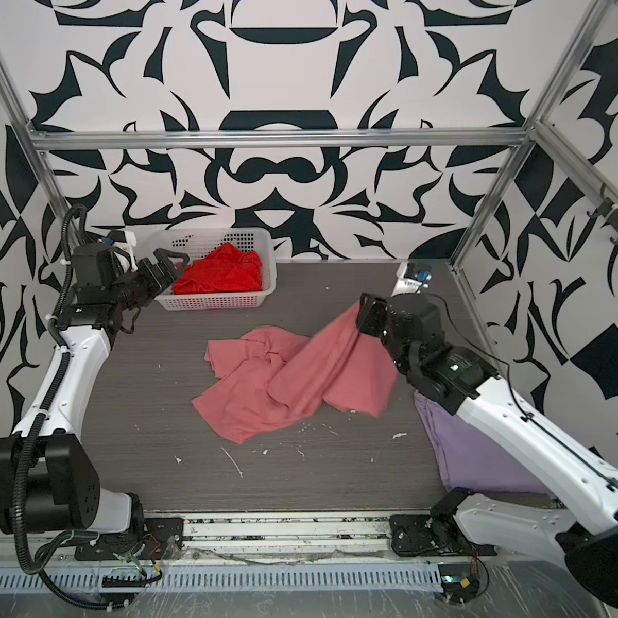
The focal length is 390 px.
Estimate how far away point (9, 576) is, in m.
0.72
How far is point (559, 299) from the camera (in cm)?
86.6
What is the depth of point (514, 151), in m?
0.97
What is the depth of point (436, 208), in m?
1.14
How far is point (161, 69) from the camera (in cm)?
84.7
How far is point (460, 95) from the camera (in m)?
0.89
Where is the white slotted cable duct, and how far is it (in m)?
(354, 575), 0.715 m
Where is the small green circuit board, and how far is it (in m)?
(459, 580), 0.716 m
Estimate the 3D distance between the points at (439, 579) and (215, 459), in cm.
47.9
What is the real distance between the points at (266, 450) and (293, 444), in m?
0.06
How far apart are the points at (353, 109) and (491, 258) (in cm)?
58.4
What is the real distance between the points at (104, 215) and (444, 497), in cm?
108.4
